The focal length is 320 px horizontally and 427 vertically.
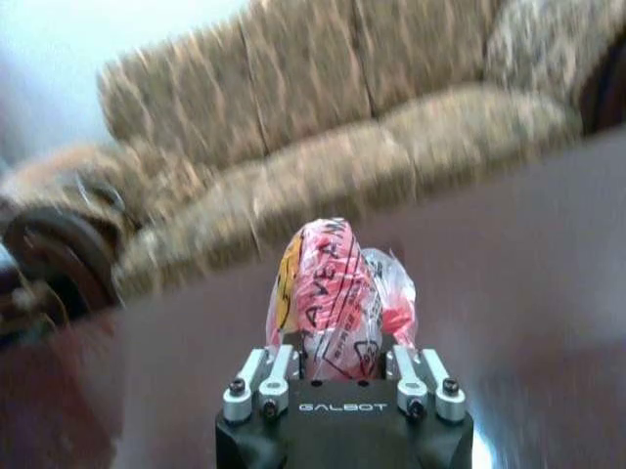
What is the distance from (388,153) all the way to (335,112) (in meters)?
0.52

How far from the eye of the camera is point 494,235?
1.771 ft

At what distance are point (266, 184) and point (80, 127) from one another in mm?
1374

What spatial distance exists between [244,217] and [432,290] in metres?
0.77

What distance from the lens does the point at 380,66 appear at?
1491mm

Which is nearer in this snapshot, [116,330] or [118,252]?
[116,330]

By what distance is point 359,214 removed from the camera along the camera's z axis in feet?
3.41

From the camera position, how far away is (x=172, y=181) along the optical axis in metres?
1.31

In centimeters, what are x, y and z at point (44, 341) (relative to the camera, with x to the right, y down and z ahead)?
(-62.6, 17.5, 73.0)

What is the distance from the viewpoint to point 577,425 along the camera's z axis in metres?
0.30

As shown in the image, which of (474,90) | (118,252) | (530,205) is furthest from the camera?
(474,90)

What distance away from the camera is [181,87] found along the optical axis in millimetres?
1519

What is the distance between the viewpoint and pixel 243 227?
108.3cm

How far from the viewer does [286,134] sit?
5.098ft

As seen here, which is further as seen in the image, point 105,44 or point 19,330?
point 105,44

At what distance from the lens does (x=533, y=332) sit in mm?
385

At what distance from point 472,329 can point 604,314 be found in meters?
0.14

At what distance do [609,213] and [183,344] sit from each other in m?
0.73

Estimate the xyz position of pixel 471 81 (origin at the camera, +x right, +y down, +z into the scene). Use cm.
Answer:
(72.6, -55.7, 148.7)

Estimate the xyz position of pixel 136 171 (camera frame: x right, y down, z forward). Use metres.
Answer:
(-0.715, -0.205, 1.263)

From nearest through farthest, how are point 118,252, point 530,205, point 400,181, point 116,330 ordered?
point 530,205, point 116,330, point 400,181, point 118,252

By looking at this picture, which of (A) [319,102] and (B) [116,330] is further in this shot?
(A) [319,102]

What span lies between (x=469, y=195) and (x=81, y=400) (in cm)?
77.0
